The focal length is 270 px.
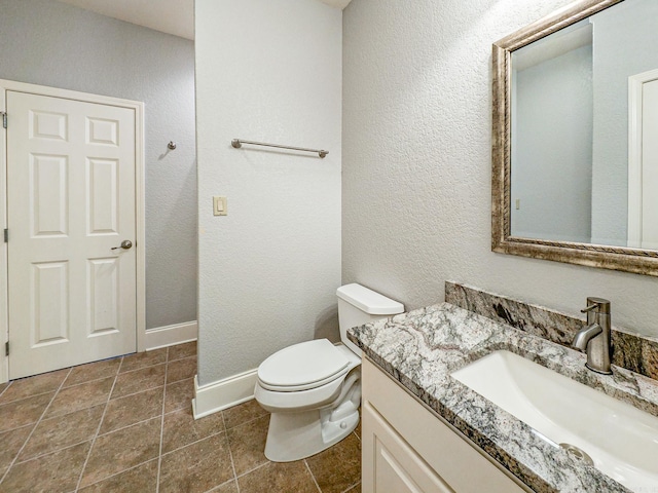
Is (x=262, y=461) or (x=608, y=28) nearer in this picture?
(x=608, y=28)

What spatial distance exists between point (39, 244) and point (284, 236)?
1.72 meters

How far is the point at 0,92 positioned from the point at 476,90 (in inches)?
109

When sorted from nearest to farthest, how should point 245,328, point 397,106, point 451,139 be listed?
point 451,139 → point 397,106 → point 245,328

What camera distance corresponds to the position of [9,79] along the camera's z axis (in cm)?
175

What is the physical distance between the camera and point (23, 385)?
1778 mm

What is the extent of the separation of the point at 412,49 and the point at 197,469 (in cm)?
218

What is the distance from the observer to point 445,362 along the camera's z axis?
705 millimetres

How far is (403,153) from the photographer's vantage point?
4.45 feet

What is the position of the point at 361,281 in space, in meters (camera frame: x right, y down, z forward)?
(0.21, 0.23, 1.72)

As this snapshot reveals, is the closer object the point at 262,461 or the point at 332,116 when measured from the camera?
the point at 262,461

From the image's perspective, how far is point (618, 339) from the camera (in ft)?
2.25

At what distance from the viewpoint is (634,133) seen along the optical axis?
684 millimetres

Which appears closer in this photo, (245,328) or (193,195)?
(245,328)

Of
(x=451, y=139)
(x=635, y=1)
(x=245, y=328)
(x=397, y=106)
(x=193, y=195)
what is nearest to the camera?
(x=635, y=1)

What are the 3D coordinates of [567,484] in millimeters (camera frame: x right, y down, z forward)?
(347, 347, 393)

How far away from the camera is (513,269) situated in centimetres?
93

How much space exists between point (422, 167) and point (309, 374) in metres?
1.09

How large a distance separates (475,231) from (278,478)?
1336mm

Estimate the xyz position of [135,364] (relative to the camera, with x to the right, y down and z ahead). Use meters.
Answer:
(-1.47, 0.90, 2.05)

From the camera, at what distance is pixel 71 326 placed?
198 centimetres

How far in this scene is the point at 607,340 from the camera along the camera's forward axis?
65 centimetres

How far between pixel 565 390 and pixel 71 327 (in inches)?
111
